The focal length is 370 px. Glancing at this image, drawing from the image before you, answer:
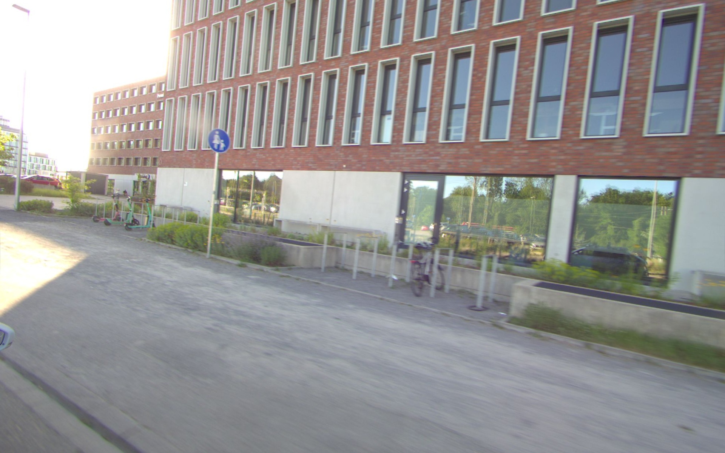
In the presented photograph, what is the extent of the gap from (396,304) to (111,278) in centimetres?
498

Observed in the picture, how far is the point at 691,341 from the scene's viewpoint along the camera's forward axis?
524 centimetres

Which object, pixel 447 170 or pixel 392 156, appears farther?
pixel 392 156

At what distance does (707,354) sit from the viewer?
496 centimetres

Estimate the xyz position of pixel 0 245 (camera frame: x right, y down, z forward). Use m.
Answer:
(-7.91, 0.18, 8.12)

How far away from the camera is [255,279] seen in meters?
7.61

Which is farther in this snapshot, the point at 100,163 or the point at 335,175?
the point at 100,163

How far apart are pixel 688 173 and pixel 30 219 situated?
20.4 m

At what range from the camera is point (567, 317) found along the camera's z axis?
5996 millimetres

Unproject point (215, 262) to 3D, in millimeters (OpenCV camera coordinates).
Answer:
(-3607, 603, 9048)

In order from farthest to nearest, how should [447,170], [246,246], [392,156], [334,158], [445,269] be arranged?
[334,158], [392,156], [447,170], [246,246], [445,269]

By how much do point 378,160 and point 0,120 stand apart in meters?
36.1

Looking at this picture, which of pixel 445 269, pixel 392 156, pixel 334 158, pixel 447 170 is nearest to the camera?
pixel 445 269

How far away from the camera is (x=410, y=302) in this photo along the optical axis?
22.6 ft

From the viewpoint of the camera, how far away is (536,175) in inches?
421

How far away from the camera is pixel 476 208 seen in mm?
11732

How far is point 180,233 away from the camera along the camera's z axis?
11.1 metres

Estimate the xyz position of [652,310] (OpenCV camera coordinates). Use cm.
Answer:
(430, 107, 556)

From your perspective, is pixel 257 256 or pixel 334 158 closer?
pixel 257 256

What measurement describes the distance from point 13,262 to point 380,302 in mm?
6768

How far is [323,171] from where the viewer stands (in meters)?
15.0

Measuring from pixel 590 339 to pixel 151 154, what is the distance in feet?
234

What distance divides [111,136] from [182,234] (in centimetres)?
7753
